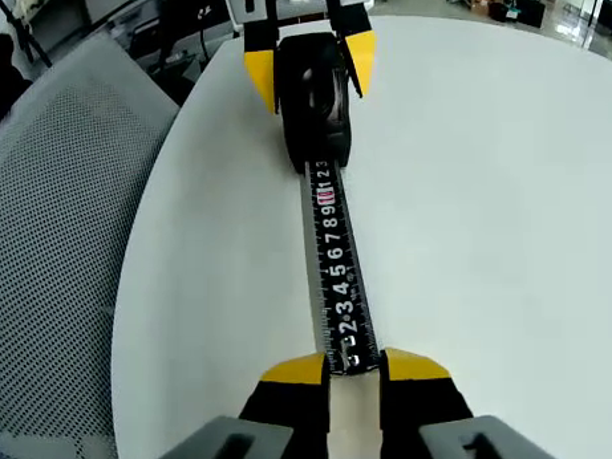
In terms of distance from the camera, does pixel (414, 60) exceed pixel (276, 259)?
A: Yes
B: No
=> A
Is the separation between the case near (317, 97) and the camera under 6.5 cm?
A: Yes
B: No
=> B
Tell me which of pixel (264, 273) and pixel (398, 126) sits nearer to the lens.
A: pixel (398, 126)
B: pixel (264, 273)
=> B
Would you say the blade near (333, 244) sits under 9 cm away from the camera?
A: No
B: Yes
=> A
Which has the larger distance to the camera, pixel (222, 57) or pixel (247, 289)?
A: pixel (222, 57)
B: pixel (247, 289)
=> A
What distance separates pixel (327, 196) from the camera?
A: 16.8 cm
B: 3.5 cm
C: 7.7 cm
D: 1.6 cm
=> A
